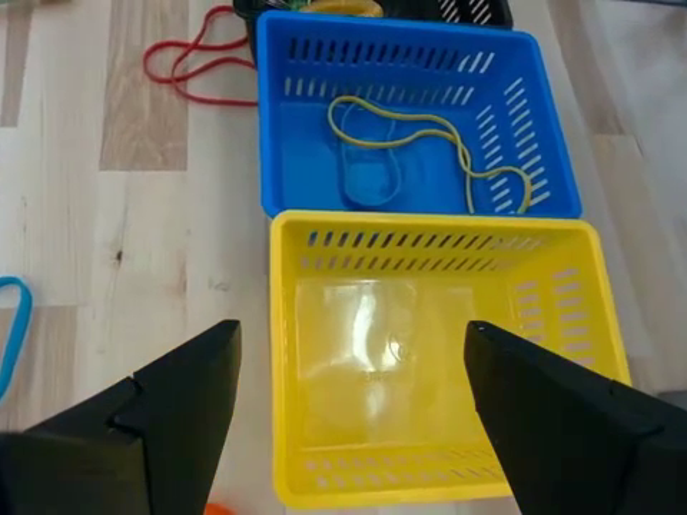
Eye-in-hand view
(1) Distance and direction, both horizontal and vertical, from the gripper's aim to the blue basket located at (460, 72)?
1. 77 mm to the left; 63 mm up
2. 77 mm to the right; 63 mm down
3. 77 mm to the right; 63 mm up
4. 77 mm to the left; 63 mm down
Solution: 3
(2) From the fingertips, how far forward (along the gripper axis) is the blue basket located at (460, 72)?
1. 196 mm
2. 347 mm
Solution: 1
(3) Should the TCP slide left or right to align with the yellow basket located at (387, 278)?
1. right
2. left
Solution: 1
(4) the depth at the yellow basket located at (387, 278)?
1. 120 mm
2. 251 mm
Solution: 2
